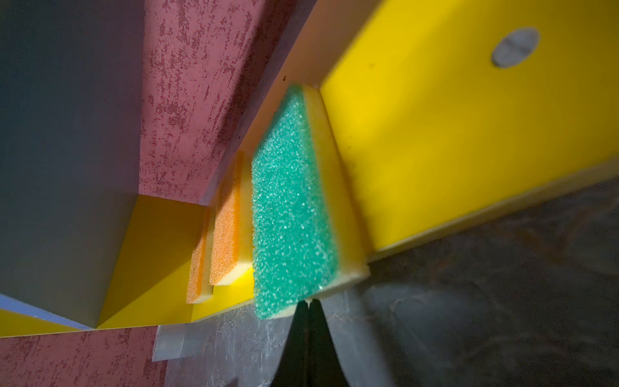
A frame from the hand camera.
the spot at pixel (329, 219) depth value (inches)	3.6
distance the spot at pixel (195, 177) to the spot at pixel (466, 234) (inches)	26.5
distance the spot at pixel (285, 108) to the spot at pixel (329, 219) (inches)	3.1
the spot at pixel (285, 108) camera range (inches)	5.4
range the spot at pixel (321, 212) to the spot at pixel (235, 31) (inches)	13.2
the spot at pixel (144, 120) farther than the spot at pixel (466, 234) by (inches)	14.6
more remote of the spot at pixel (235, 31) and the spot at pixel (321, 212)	spot at pixel (235, 31)
